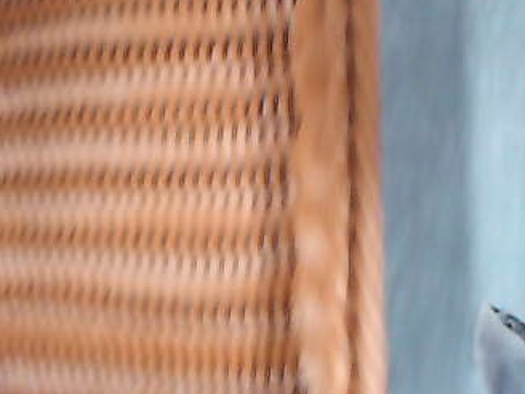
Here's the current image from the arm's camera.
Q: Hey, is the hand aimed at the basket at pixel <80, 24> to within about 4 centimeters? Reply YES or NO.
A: NO
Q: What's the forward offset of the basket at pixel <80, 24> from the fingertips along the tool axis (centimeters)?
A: That'd be 15.2 centimeters.
